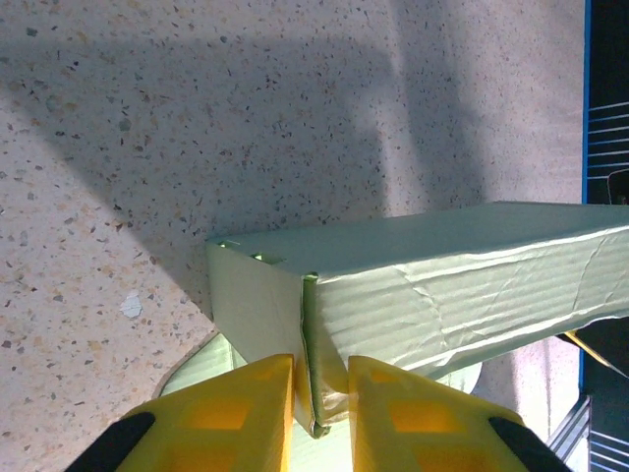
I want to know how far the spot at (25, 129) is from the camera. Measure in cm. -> Approximately 13 centimetres.
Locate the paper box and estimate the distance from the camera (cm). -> (442, 295), 12 centimetres
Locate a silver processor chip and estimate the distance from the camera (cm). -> The camera can't see the silver processor chip from here.
